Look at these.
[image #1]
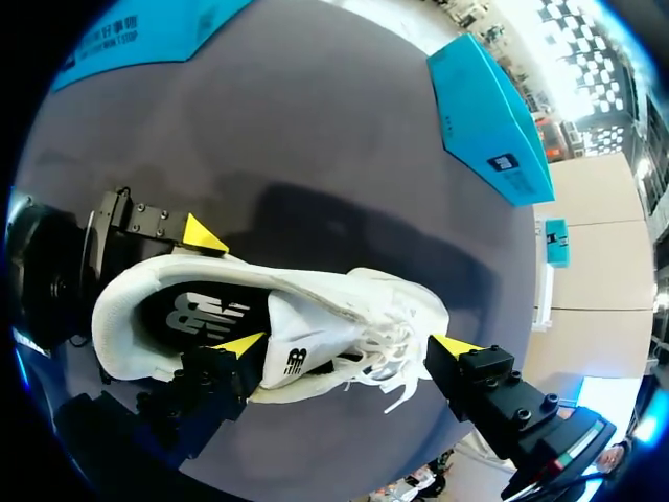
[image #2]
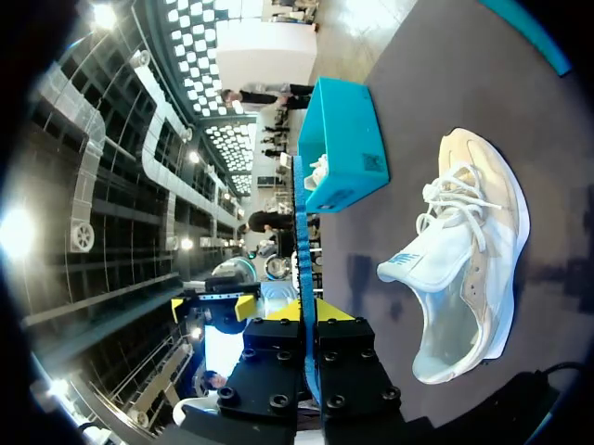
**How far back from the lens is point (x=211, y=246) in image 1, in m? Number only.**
0.129

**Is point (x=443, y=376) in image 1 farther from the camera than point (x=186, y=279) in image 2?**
No.

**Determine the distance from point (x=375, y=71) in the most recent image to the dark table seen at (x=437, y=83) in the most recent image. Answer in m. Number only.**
0.245

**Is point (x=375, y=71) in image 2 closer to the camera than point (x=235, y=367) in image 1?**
No.

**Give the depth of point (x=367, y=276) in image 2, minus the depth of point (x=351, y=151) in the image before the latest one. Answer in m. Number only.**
0.271

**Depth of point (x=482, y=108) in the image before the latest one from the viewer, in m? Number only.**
0.242

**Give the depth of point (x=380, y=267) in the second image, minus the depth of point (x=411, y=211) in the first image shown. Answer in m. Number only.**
-0.123

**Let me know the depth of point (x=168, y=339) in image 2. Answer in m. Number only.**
4.204

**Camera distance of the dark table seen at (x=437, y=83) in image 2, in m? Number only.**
0.203

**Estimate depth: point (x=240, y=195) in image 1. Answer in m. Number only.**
0.171

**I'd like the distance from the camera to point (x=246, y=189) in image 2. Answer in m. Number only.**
7.573

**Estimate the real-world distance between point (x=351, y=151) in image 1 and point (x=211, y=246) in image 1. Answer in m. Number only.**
0.177

